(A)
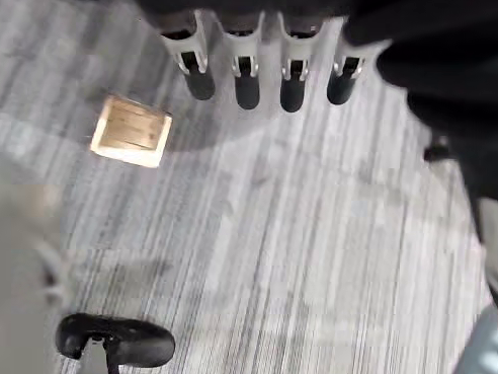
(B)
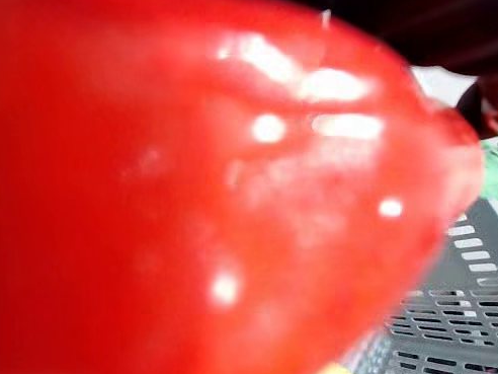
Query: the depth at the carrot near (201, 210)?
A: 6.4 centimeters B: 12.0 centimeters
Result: A
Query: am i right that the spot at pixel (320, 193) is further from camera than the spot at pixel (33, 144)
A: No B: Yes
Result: B
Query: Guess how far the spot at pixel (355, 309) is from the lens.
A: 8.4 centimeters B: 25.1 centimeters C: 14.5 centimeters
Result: A
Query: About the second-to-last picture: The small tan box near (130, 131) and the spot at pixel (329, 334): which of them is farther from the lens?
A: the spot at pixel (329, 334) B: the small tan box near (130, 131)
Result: A
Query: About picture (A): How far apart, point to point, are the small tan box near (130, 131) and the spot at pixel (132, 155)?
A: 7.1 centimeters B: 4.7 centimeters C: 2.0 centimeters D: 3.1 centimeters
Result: B
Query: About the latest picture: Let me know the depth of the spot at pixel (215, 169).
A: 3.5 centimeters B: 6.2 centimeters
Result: B
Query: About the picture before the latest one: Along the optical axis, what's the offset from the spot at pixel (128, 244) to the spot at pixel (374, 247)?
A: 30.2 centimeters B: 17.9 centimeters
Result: B
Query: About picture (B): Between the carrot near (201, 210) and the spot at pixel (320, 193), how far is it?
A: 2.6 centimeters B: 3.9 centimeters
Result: A
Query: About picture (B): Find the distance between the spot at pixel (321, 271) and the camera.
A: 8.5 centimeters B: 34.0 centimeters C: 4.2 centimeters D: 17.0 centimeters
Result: A
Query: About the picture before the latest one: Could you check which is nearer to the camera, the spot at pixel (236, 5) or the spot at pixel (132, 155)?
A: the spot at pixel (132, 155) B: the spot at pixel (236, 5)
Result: B
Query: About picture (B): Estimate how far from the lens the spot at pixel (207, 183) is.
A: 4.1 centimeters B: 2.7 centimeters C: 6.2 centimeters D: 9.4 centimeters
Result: C
